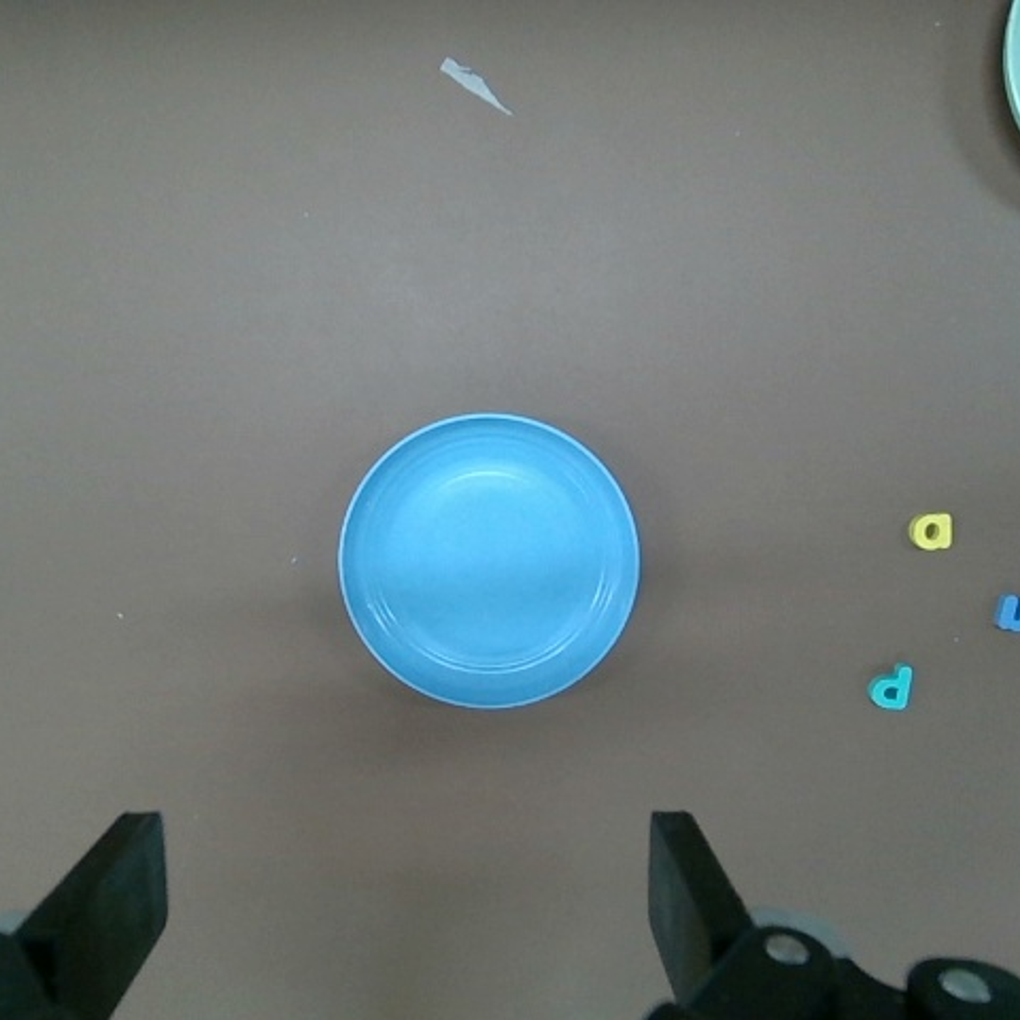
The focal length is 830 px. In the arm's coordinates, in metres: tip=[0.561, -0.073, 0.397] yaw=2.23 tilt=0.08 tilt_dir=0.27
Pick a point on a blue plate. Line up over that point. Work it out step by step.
Blue plate: pixel (489, 540)
Going straight down, the gripper lands at: (463, 518)
Offset right in the image ~ 0.018 m
Offset up in the image ~ -0.016 m
Image right, in the arm's axes = (cos(yaw), sin(yaw)) = (cos(2.23), sin(2.23)) = (-0.612, 0.790)
Image up, in the arm's axes = (-sin(yaw), cos(yaw)) = (-0.790, -0.612)
Move = offset right * image right + offset up * image up = 0.018 * (-0.612, 0.790) + (-0.016) * (-0.790, -0.612) = (0.002, 0.024) m
Target = tip + move = (0.561, -0.073) + (0.002, 0.024) = (0.563, -0.049) m
Distance to move = sqrt(0.002**2 + 0.024**2) = 0.024 m
Lined up already (within 0.02 m)? 0.024 >= 0.02, so no
